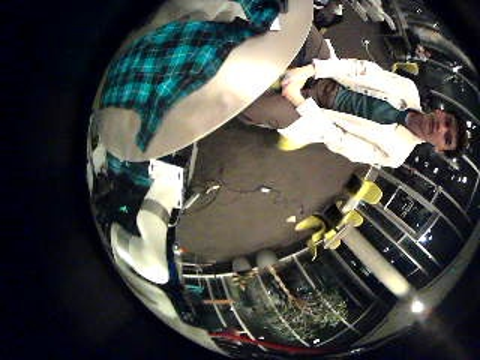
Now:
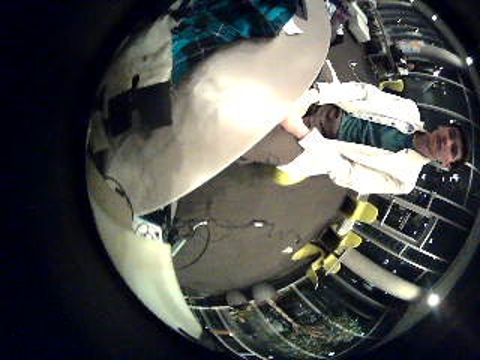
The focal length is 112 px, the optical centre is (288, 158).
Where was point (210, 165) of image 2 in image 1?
[224, 117]
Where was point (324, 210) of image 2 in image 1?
[330, 185]
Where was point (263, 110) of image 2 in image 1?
[256, 83]
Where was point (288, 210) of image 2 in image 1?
[294, 180]
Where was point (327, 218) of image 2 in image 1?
[332, 193]
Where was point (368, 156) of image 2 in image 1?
[359, 127]
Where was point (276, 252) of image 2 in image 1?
[281, 220]
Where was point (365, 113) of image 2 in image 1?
[361, 87]
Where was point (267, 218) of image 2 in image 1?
[275, 185]
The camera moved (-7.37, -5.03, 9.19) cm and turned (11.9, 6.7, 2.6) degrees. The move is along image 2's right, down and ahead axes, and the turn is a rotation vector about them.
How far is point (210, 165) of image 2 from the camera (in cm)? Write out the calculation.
In image 1: (224, 117)
Lens distortion: too large to triangulate
Depth ≈ 13.7 cm
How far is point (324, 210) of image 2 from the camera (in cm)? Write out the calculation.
In image 1: (330, 185)
Lens distortion: small
Without the rotation = (330, 185) rotated by (-11.9, -6.7, -2.6) degrees = (320, 208)
Disparity in x = 320 − 324 = -4 px, too small to triangulate
Depth ≈ 190.1 cm
